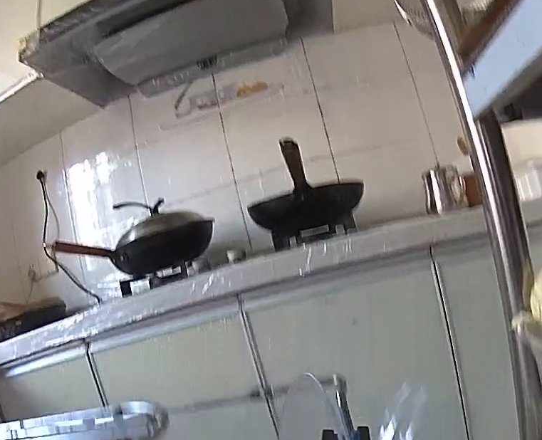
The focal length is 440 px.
<question>So is the metal shelf post near (499,248) further from the camera than 48 centimetres, would you say? (yes/no)</question>
<answer>No.</answer>
<question>Pixel (264,224) further away than pixel (82,130)? (yes/no)</question>
<answer>No.</answer>
<question>Who's closer to the camera, pixel (243,161) or pixel (392,397)?</question>
<answer>pixel (392,397)</answer>
<question>Which is closer: pixel (242,321), pixel (198,13)?</question>
<answer>pixel (242,321)</answer>
<question>Camera-to-pixel (533,238) range? (in cm) A rough figure will do. Just the number.</question>
<answer>79</answer>
